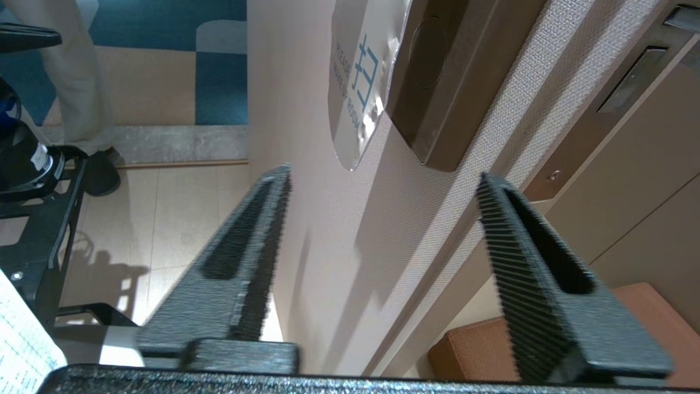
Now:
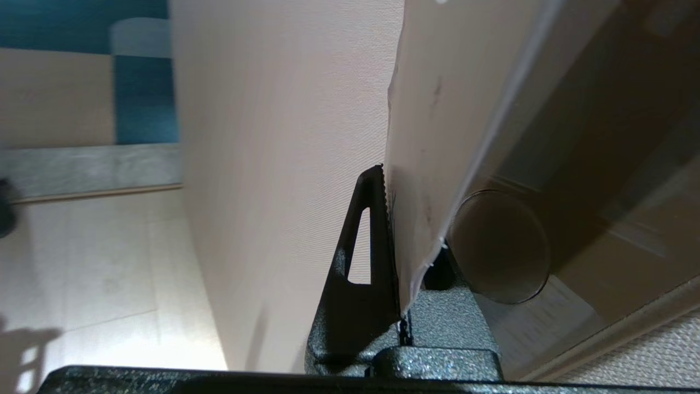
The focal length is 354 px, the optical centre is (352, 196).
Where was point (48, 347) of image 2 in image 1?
[139, 280]
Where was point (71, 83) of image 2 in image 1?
[164, 74]
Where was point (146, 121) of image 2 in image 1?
[221, 106]
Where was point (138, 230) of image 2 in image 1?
[210, 196]
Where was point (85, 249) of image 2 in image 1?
[168, 208]
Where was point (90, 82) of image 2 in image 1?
[178, 74]
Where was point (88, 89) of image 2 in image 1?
[176, 79]
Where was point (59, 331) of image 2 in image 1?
[147, 269]
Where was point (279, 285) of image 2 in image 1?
[320, 198]
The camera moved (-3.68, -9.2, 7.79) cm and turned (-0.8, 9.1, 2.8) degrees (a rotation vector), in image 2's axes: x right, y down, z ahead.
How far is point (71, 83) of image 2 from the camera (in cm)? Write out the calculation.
Same point in image 1: (164, 74)
Lens distortion: small
Without the rotation = (164, 74) rotated by (0.8, -9.1, -2.8) degrees = (76, 67)
Disparity in y = 67 - 83 = -16 px
Pixels from centre = 67 - 196 = -129 px
Depth = (focal length · move down - pixels from centre · move ahead) / disparity = (354 · (-9.2) - (-129) · 7.79) / (-16) = (-3256.8 - (-1004.91)) / (-16) = -2251.89 / (-16) = 140.7 cm
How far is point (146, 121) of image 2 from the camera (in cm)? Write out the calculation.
Same point in image 1: (221, 106)
Lens distortion: small
Without the rotation = (221, 106) rotated by (0.8, -9.1, -2.8) degrees = (147, 102)
Disparity in y = 102 - 121 = -19 px
Pixels from centre = 102 - 196 = -94 px
Depth = (focal length · move down - pixels from centre · move ahead) / disparity = (354 · (-9.2) - (-94) · 7.79) / (-19) = (-3256.8 - (-732.26)) / (-19) = -2524.54 / (-19) = 132.9 cm
